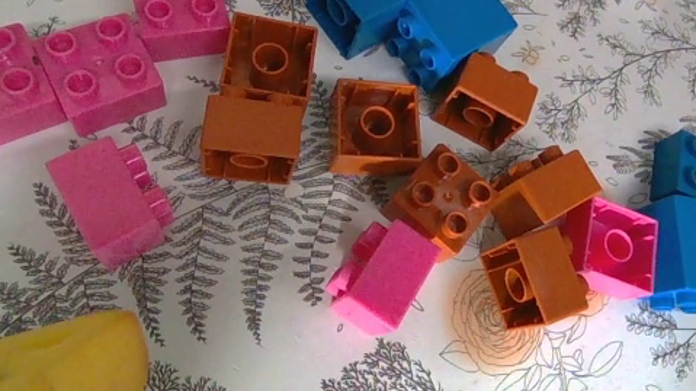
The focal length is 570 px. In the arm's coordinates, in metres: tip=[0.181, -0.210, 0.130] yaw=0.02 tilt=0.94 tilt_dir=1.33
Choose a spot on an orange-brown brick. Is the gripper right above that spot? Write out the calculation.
Orange-brown brick: pixel (377, 127)
Going straight down, the gripper lands at: (312, 367)
Offset right in the picture ~ 0.018 m
Offset up in the picture ~ 0.087 m
Picture right, in the arm's axes = (cos(yaw), sin(yaw)) = (cos(0.02), sin(0.02)) = (1.000, 0.020)
Picture up, in the arm's axes = (-sin(yaw), cos(yaw)) = (-0.020, 1.000)
Move = offset right * picture right + offset up * picture up = 0.018 * (1.000, 0.020) + 0.087 * (-0.020, 1.000) = (0.016, 0.087) m
Goal = tip + move = (0.181, -0.210) + (0.016, 0.087) = (0.197, -0.123) m
Distance to move = sqrt(0.016**2 + 0.087**2) = 0.088 m
Lined up (within 0.02 m)? 0.088 >= 0.02, so no
